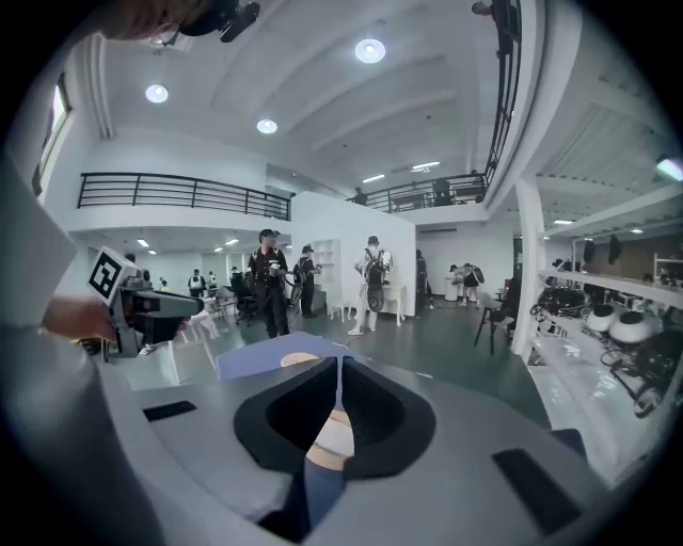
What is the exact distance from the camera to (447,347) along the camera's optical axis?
79.31 inches

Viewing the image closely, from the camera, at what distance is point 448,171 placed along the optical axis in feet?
18.245

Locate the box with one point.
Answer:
(333,433)

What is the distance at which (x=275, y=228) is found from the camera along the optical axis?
448.9cm

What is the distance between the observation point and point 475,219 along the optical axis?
3336mm

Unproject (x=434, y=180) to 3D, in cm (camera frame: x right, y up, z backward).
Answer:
(280.9, 282.5, -402.6)

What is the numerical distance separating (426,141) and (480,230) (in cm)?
369.3

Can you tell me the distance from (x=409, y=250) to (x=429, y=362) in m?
2.160

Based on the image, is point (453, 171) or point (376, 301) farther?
point (453, 171)

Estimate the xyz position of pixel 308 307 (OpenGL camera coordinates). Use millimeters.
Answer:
(-766, -784, -3711)

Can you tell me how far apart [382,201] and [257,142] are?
452.4 centimetres

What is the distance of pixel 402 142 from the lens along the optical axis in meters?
4.658

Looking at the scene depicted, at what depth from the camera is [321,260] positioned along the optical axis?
13.682 ft

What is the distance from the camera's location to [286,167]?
4.859 meters

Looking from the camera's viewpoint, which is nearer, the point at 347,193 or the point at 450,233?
the point at 450,233

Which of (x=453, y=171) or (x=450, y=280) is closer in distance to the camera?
(x=450, y=280)

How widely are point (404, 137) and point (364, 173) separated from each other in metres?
2.685

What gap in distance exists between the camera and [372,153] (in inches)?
213.58
